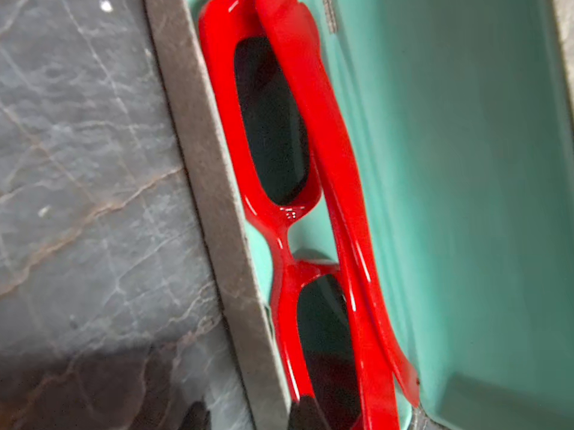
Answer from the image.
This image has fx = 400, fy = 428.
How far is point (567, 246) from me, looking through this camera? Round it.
About 11cm.
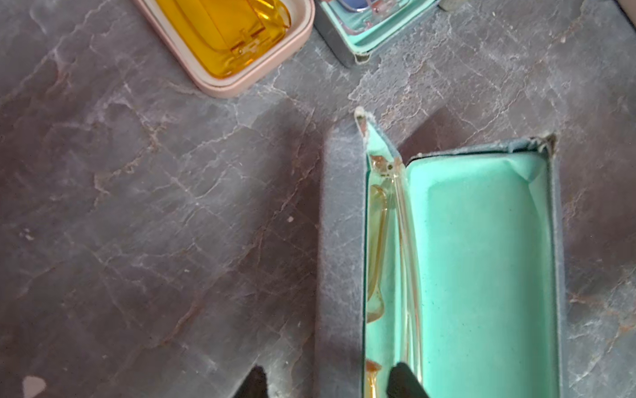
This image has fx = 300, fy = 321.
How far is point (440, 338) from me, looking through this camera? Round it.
About 14cm.
